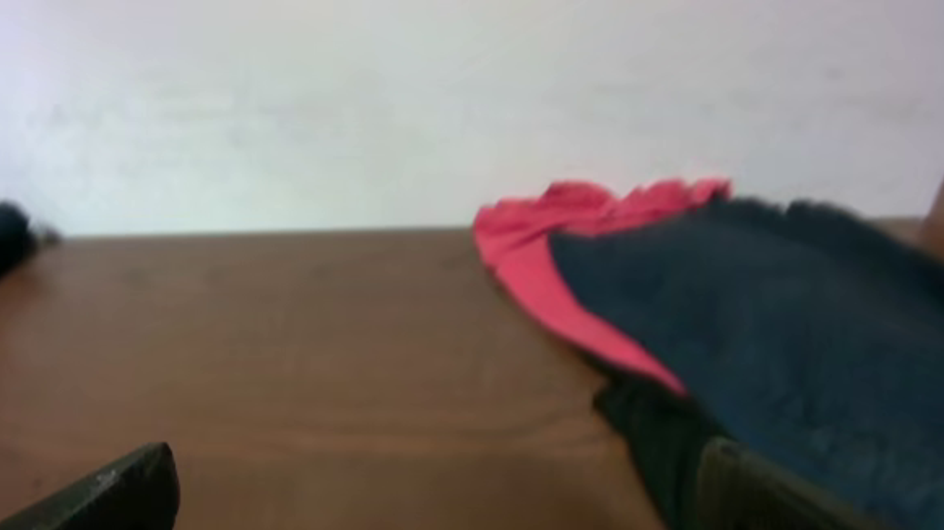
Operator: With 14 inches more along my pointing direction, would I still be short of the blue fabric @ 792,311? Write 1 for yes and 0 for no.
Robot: 0
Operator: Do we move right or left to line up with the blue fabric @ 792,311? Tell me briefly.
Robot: Right, judging by the image.
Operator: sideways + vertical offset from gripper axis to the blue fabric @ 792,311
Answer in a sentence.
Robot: The gripper should go 9.6 inches right and 3.6 inches down.
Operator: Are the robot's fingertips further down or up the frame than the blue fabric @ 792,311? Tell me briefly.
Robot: In the frame, the robot's fingertips appear further down.
